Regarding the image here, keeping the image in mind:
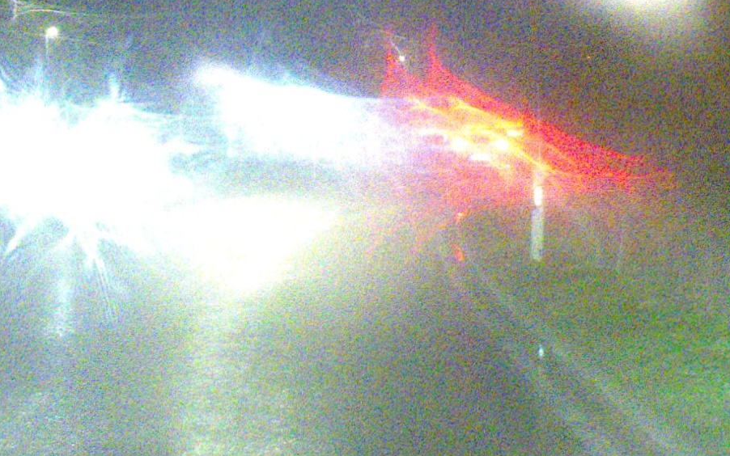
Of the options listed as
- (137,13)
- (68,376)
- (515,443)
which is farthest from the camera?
(137,13)

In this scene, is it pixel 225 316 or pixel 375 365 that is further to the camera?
pixel 225 316

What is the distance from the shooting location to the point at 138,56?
70.4 meters

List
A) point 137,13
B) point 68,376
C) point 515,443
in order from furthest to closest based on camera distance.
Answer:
1. point 137,13
2. point 68,376
3. point 515,443

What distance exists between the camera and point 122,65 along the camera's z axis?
231 ft

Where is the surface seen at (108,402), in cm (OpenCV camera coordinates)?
(-147, 99, 1589)

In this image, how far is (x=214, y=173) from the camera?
2783 inches

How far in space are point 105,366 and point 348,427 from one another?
12.0 feet

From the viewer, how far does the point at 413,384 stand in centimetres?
1745

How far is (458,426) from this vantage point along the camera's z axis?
14450 millimetres

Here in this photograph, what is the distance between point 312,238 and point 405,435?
56.7m

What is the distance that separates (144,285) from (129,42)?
6.15 metres

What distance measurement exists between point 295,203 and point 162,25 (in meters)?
5.64

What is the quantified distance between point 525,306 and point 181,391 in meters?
8.88

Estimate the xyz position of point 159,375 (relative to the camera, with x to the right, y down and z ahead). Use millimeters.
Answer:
(-1304, 932, 17576)

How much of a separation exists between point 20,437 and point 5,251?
797 inches

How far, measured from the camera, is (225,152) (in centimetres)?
7069

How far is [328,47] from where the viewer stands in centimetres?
7061

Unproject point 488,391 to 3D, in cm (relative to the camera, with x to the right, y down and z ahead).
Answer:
(74, 97, 1660)

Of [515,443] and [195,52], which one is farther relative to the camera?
[195,52]

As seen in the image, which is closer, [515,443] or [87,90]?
[515,443]

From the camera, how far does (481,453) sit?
44.0 feet

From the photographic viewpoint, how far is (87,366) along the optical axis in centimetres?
1781
